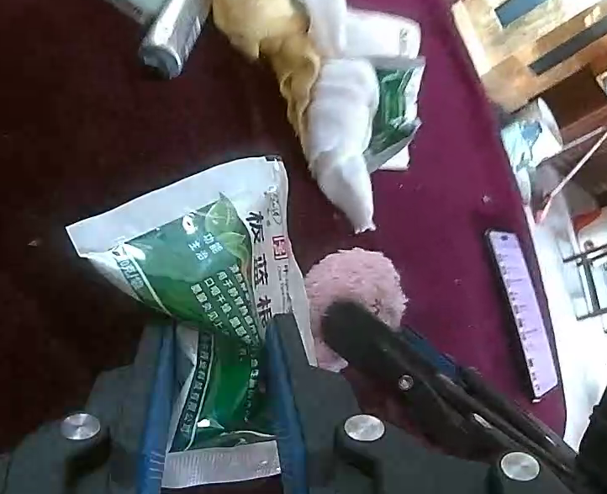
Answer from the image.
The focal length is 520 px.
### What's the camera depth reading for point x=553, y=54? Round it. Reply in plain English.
That's 7 feet.

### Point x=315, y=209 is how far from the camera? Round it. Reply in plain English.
Estimated at 1 foot.

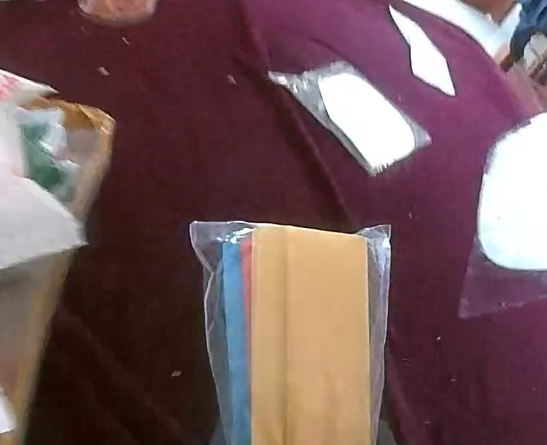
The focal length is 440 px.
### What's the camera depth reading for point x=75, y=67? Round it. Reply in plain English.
That's 1 foot.

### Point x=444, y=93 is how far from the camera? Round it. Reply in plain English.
Estimated at 2 feet.

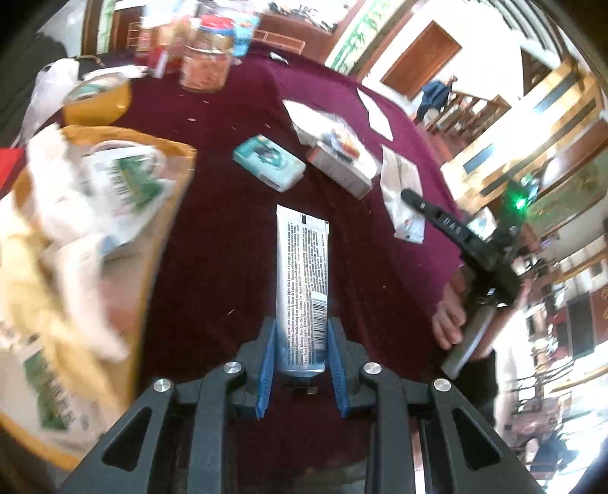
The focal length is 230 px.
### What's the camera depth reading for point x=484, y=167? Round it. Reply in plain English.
That's 5 feet.

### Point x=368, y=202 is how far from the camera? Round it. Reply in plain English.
Estimated at 1 foot.

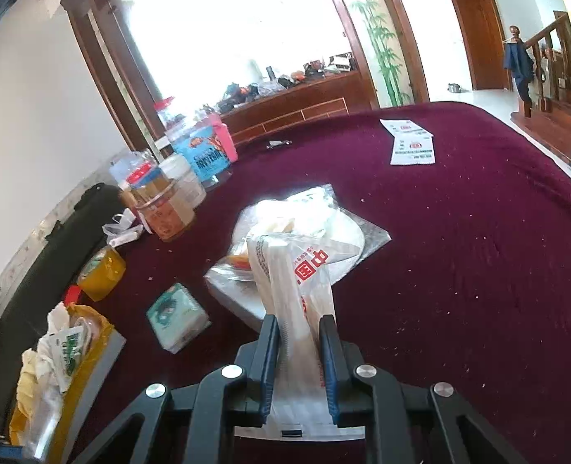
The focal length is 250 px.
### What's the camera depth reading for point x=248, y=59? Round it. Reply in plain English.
That's 4 feet.

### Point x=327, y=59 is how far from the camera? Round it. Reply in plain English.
Estimated at 3 feet.

